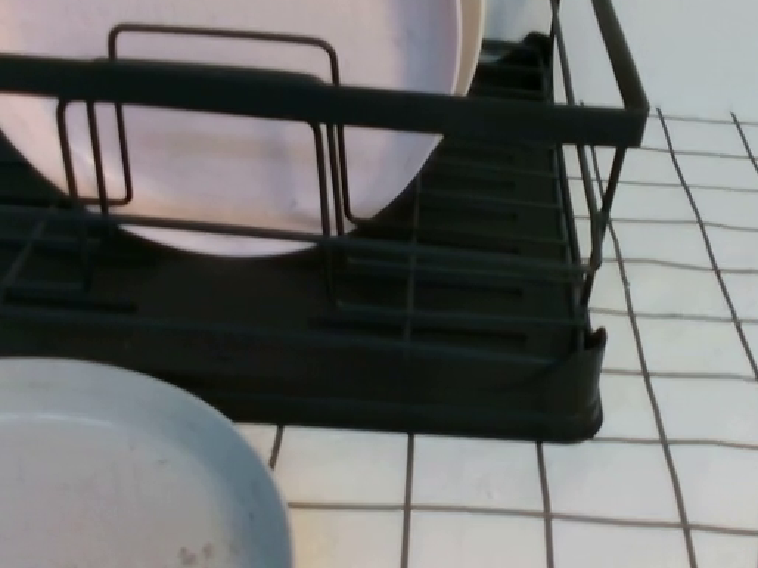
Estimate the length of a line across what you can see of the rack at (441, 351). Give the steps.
Actual size ≈ 16.1 cm
Edges: (324, 42), (324, 424)
Size in pixels = 424 - 42 = 382 px
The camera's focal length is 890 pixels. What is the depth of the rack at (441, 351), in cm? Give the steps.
Distance from the camera = focal length * actual size / size in pixels = 890 * 16.1 / 382 = 37.5 cm
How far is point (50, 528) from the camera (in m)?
0.303
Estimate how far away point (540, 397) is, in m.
0.358
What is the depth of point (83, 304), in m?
0.373
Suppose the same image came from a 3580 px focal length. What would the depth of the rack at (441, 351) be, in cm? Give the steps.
Distance from the camera = focal length * actual size / size in pixels = 3580 * 16.1 / 382 = 150.9 cm
